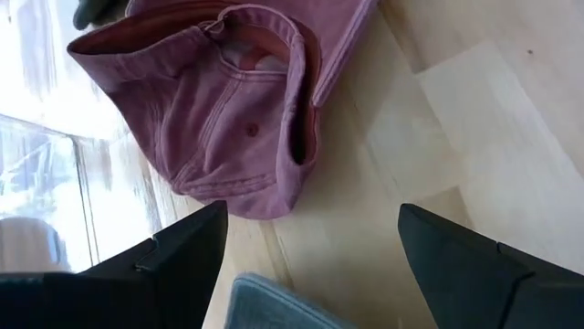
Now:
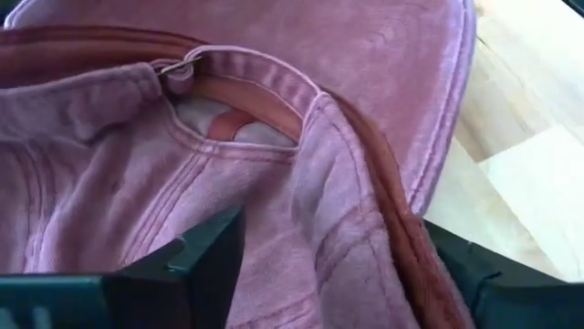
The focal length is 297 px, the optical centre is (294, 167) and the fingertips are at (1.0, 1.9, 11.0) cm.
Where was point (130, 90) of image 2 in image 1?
[189, 44]
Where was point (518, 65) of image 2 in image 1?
out of view
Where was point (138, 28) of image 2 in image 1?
[192, 1]
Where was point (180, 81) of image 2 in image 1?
[218, 33]
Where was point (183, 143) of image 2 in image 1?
[226, 73]
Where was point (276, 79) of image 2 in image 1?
[276, 24]
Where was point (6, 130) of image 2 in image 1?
[135, 74]
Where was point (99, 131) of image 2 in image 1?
[178, 70]
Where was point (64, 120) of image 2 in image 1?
[160, 65]
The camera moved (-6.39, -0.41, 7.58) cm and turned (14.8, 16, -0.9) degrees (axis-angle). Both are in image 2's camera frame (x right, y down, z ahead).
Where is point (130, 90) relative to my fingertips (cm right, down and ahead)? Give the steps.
Same point in image 1: (189, 44)
Lens distortion: small
With the camera's turn undone = (189, 44) rotated by (-14.8, -16, 0.9) degrees = (97, 114)
Shift in x = 97 − 130 = -33 px
Pixels from centre = 97 − 294 = -197 px
Depth = (focal length × move right − pixels from centre × move ahead) / shift = (297 × (-6.39) − (-197) × 7.58) / (-33) = (-1897.83 − (-1493.26)) / (-33) = -404.57 / (-33) = 12.3 cm
Right of the camera ≈ -6.9 cm
Down from the camera ≈ -3.3 cm
Offset = (right, down, depth) − fingertips = (-6.9, -3.3, 12.3) − (1.0, 1.9, 11.0) = (-7.9, -5.2, 1.3) cm
Would the fingertips close on that exact spot? no
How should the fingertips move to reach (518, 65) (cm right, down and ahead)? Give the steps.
Same point in image 1: out of view, so can't triangulate
Depth ≈ 15.5 cm
Right of the camera ≈ 11.9 cm
Down from the camera ≈ -5.4 cm
Offset = (right, down, depth) − fingertips = (11.9, -5.4, 15.5) − (1.0, 1.9, 11.0) = (10.9, -7.3, 4.5) cm
Would the fingertips close on that exact spot? no
